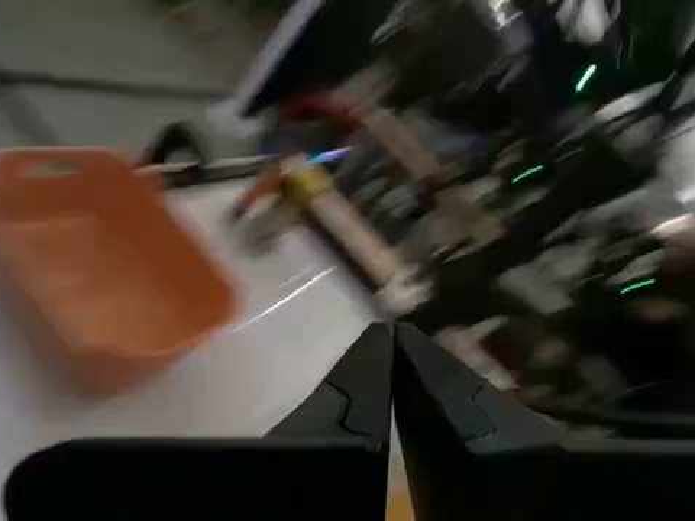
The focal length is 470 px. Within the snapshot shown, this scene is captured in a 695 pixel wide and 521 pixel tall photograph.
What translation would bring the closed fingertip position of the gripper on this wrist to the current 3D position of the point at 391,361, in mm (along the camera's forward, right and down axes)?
(-26, -3, -2)

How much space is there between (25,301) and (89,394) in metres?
0.084

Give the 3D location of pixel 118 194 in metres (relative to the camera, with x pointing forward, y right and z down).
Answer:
(0.458, -0.224, -0.064)

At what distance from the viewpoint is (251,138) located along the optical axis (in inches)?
111.68

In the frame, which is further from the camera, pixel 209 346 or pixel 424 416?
pixel 209 346

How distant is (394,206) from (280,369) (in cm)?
241.7

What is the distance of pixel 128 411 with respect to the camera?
37.1cm

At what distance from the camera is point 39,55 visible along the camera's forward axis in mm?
2052

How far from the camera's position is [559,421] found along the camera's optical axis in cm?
68.3

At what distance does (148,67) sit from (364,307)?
2500 millimetres

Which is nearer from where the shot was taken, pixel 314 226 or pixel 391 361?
pixel 391 361

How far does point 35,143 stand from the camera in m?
1.689

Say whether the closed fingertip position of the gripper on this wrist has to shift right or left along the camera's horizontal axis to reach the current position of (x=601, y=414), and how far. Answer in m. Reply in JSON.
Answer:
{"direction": "right", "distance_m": 0.355}

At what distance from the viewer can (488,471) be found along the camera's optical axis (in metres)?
0.051

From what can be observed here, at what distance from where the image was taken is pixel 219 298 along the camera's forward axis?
0.437 m

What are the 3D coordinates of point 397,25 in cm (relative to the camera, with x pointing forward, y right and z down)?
(310.1, 33.0, -155.6)

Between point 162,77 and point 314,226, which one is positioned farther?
point 162,77

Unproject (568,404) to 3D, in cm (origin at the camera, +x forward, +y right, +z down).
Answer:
(69.4, 33.1, 21.6)

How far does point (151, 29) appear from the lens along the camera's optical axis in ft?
9.750

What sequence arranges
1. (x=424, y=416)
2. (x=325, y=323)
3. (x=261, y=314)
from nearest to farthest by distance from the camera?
(x=424, y=416)
(x=261, y=314)
(x=325, y=323)

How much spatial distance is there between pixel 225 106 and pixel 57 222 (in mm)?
2664

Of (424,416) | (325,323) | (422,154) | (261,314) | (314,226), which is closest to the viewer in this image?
(424,416)

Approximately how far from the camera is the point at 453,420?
0.205 ft

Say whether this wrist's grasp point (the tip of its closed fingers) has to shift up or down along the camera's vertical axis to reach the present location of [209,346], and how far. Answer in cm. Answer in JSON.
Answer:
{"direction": "down", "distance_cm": 6.6}

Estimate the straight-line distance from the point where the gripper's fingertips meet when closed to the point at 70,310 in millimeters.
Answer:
372

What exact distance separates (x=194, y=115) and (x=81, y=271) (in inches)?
93.95

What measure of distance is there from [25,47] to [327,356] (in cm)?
225.3
